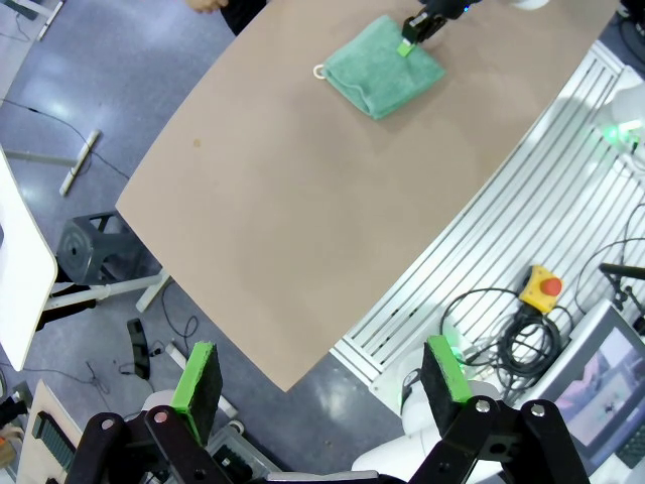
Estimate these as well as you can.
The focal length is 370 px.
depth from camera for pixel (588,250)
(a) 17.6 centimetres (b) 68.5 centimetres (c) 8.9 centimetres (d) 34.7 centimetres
b
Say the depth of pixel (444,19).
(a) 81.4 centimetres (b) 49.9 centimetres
b
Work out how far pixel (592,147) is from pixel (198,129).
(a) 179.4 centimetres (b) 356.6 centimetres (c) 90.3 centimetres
c
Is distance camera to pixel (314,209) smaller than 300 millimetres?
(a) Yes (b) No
b
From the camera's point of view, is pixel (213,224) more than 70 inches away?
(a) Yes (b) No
b
